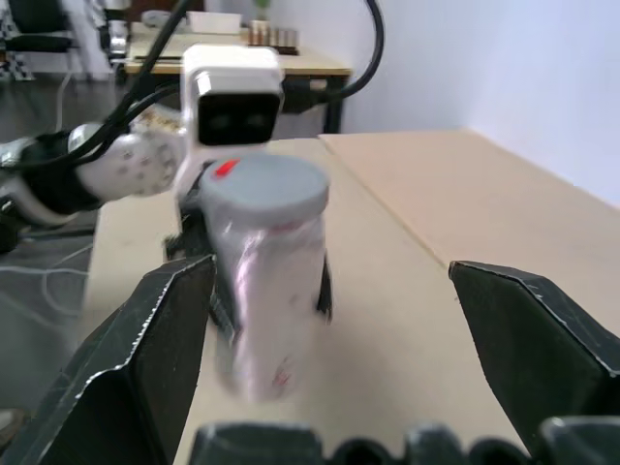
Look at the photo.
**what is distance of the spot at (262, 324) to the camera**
5.8 inches

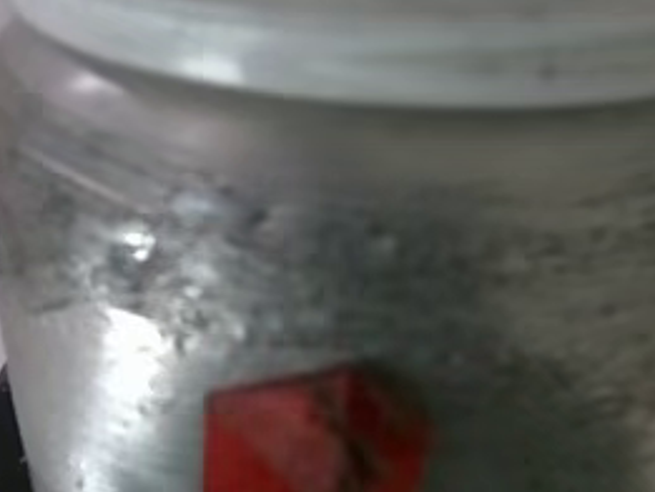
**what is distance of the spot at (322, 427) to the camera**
2.1 inches

